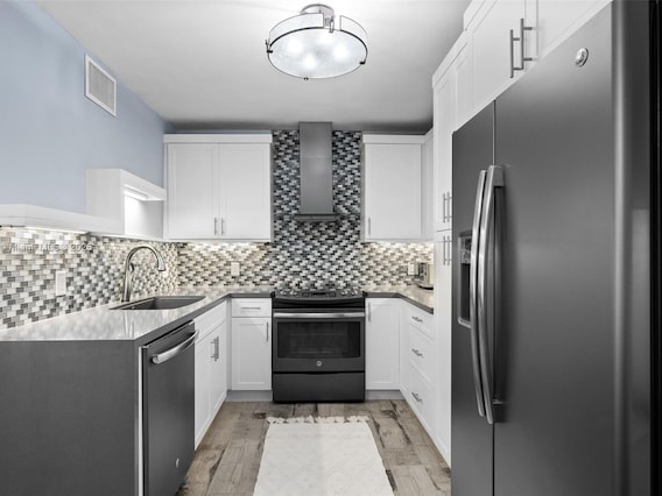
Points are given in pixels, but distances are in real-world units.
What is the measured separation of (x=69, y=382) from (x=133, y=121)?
84.7 inches

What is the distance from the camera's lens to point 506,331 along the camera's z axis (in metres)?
1.14

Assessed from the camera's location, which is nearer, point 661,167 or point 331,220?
point 661,167

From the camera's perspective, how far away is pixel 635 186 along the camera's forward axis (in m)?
0.77

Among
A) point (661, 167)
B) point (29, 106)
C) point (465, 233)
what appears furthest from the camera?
point (29, 106)

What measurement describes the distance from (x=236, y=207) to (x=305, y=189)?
2.19 feet

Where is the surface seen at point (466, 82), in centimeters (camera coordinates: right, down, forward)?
(63, -78, 203)

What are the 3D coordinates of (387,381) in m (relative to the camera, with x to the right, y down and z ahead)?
(0.48, 1.14, 3.69)

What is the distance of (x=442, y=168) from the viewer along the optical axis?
98.9 inches

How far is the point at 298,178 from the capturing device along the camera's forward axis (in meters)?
4.28

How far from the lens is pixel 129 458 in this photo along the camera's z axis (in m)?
1.61

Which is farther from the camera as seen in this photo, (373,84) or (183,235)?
(183,235)

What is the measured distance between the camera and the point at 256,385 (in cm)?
361

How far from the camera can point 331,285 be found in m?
4.24

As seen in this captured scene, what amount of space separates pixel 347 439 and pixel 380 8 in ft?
8.38

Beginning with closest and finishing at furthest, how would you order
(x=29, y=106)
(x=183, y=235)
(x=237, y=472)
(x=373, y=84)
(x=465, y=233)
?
(x=465, y=233), (x=29, y=106), (x=237, y=472), (x=373, y=84), (x=183, y=235)

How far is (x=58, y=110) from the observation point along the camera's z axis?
2.17 metres

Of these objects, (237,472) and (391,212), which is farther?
(391,212)

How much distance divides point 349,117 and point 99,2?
2202 mm

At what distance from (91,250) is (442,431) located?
236cm

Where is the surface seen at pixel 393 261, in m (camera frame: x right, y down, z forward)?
(0.62, 0.13, 4.30)

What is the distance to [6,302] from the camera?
1.82 meters

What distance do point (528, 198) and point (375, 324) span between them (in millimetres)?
2764
